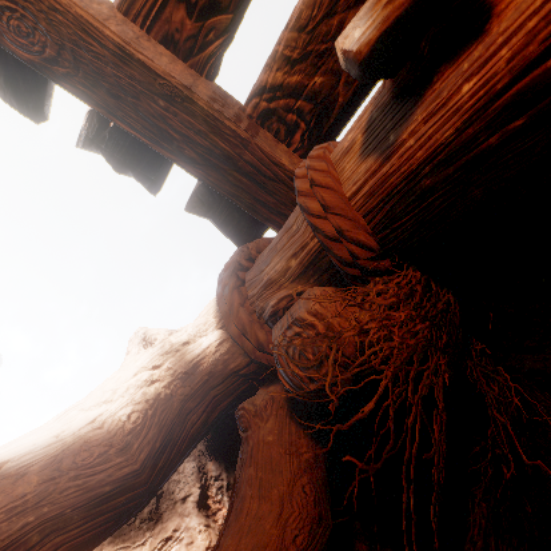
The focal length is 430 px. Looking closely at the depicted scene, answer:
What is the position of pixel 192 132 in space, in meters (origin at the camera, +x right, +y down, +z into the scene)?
(-0.27, -0.47, 1.60)

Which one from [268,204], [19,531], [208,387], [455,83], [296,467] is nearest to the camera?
[455,83]

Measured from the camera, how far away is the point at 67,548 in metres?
1.12

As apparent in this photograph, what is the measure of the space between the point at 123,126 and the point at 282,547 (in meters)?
1.48

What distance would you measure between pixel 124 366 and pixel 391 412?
40.9 inches

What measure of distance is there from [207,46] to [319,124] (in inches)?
16.6

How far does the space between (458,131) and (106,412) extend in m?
1.22

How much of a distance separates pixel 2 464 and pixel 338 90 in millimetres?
1455

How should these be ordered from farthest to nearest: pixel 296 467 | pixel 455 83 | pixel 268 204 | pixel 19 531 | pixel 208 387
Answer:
pixel 268 204, pixel 208 387, pixel 296 467, pixel 19 531, pixel 455 83

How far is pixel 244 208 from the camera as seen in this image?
174 centimetres

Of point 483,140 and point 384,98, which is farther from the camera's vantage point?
point 384,98

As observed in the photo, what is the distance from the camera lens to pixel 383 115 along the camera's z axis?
43.8 inches

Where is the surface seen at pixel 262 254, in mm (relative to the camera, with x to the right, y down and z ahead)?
(-41, -70, 1648)

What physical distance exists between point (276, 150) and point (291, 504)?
3.94 ft

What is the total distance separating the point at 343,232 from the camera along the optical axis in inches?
45.3

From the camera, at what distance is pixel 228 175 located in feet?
5.47

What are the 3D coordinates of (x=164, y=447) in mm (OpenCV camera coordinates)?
(-347, 551, 1351)

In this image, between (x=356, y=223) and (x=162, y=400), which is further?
(x=162, y=400)

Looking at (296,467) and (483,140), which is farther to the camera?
(296,467)

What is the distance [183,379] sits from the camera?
4.92ft

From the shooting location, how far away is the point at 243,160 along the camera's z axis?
5.30ft

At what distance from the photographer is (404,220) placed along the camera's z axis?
1118 mm

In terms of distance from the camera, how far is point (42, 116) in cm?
188
